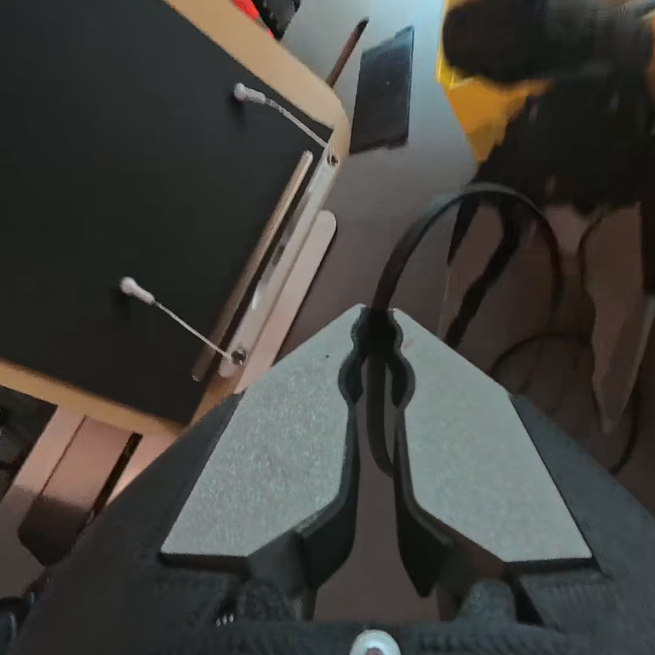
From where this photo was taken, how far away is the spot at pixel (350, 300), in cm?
about 43.7cm
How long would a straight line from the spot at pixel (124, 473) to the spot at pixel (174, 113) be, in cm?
about 35.5cm
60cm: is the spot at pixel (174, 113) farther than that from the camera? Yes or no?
no
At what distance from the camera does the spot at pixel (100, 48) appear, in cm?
about 35.0cm
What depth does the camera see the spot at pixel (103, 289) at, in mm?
about 331mm
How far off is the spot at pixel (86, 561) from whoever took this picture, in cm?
about 6.7cm
